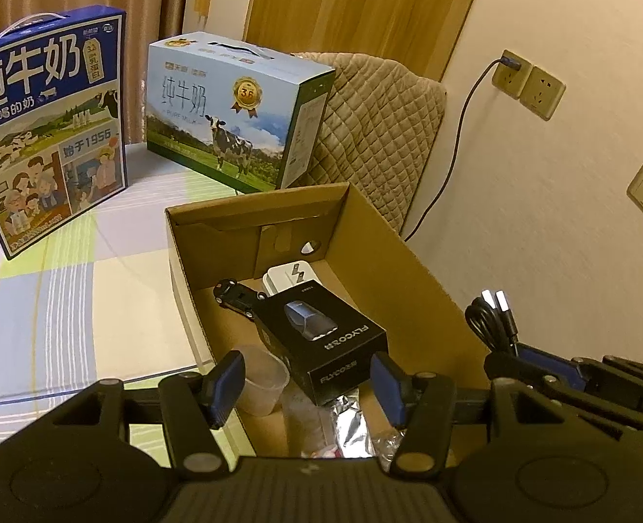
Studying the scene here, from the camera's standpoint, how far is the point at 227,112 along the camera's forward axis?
0.47m

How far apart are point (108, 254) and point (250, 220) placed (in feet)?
0.68

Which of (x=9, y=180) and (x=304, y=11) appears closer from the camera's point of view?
(x=9, y=180)

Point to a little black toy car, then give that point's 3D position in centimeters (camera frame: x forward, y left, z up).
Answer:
[240, 296], at (39.8, 9.1, -3.9)

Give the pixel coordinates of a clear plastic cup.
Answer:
(260,375)

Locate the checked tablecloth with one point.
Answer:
(51, 294)

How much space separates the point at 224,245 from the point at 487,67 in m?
0.70

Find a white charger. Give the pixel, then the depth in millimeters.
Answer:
(287, 277), 419 millimeters

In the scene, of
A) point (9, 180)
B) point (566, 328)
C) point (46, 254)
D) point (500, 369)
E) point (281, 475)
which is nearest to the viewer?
point (281, 475)

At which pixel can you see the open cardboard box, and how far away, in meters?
(417, 273), 0.349 meters

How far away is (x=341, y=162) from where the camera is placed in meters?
0.75

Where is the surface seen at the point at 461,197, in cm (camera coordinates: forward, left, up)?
(82.6, -34.0, 15.6)

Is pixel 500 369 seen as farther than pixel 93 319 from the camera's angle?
No

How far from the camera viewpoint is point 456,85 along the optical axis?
76.0 cm

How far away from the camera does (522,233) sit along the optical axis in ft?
2.29

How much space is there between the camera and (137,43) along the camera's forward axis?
3.330ft

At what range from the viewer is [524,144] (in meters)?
0.65

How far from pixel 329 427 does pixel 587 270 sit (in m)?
0.60

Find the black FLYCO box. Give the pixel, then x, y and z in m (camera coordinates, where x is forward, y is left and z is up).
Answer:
[324,341], at (0.304, -0.003, -0.068)

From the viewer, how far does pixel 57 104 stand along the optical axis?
12.27 inches

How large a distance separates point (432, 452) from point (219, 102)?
511mm

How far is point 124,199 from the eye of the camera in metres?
0.48

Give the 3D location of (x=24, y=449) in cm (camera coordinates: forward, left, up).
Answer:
(4.7, 6.0, -3.8)
